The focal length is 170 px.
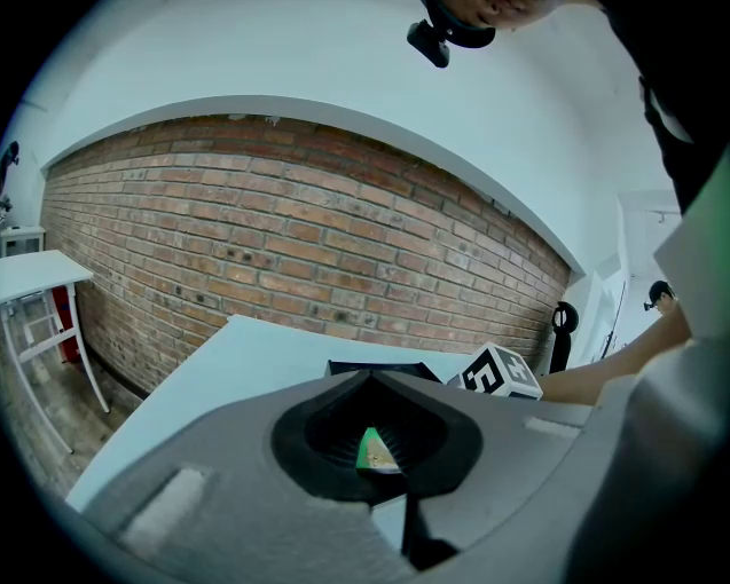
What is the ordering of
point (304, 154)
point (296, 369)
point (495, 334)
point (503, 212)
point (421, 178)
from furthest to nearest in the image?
point (495, 334), point (503, 212), point (421, 178), point (304, 154), point (296, 369)

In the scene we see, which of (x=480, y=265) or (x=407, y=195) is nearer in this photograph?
(x=407, y=195)

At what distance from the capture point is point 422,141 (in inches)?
14.73

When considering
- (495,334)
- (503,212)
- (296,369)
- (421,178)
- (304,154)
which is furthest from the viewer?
(495,334)

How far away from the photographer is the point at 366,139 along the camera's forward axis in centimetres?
44.7

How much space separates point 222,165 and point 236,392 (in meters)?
0.655

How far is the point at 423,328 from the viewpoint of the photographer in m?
0.631

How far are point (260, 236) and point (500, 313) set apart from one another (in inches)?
40.42

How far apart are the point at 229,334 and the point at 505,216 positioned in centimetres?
110.8

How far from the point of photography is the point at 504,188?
0.430 metres

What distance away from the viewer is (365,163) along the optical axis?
468mm

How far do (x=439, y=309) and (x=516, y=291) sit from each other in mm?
474

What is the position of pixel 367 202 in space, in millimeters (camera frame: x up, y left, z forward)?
(280, -7, 499)

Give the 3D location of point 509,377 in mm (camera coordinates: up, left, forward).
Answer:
(-82, -136, 126)

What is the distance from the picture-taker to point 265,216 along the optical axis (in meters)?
0.455

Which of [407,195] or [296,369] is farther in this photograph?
[407,195]

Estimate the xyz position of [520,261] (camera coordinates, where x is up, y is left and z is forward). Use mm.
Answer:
(145, -758, 664)

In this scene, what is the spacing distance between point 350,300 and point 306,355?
216mm

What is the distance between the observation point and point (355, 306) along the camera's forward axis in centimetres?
56.3

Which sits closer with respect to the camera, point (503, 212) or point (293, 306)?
point (293, 306)

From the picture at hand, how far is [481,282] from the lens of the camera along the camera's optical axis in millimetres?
640

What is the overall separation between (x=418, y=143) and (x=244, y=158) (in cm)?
53.8

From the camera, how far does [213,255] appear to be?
448 mm
